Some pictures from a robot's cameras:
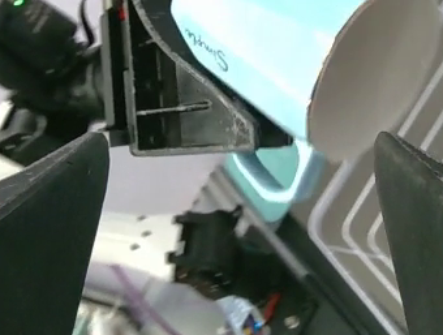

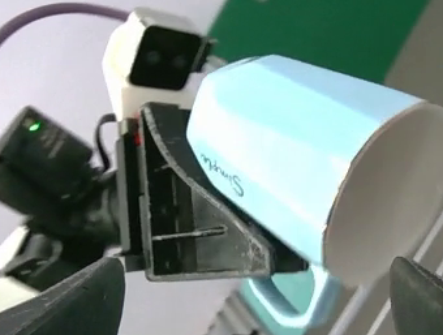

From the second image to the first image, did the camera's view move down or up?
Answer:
Down.
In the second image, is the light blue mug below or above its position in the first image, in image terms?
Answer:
Below.
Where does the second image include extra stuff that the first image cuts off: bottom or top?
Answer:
Top.
